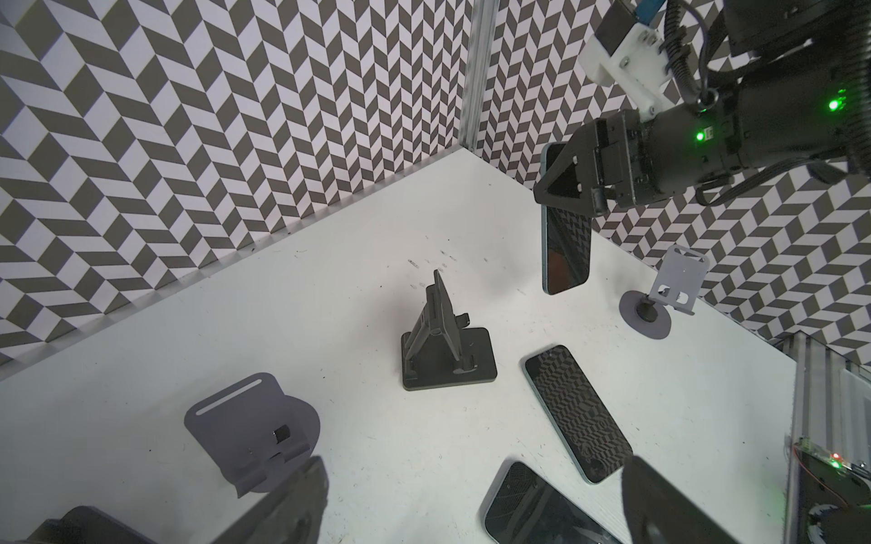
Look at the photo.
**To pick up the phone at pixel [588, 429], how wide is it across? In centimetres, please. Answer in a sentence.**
The width of the phone at pixel [588, 429] is 6.7 centimetres.

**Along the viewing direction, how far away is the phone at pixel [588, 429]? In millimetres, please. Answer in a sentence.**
The camera sees the phone at pixel [588, 429] at a depth of 354 millimetres.

